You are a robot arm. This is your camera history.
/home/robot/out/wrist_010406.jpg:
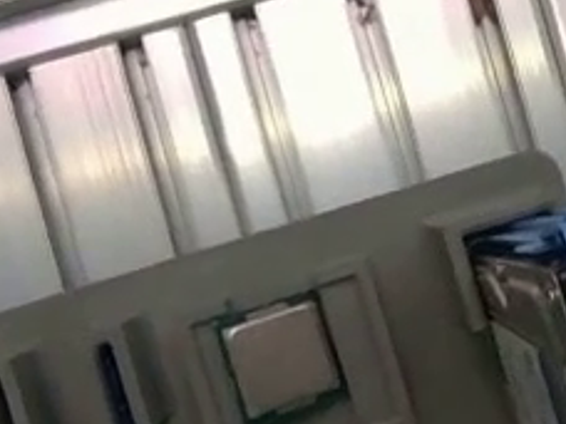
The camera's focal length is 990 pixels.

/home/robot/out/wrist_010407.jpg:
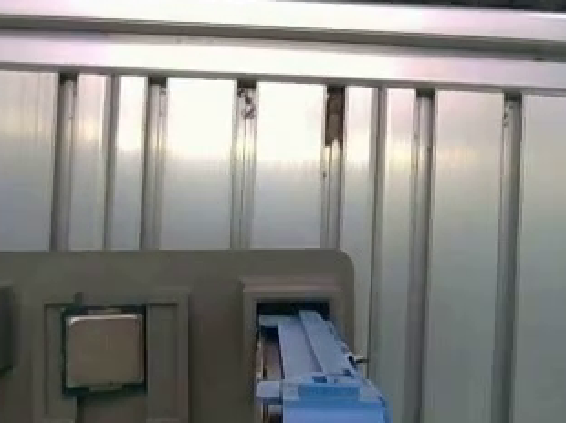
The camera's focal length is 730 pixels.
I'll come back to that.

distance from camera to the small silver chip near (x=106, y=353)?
about 304 mm
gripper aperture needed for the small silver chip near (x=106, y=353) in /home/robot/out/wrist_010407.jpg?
about 32 mm
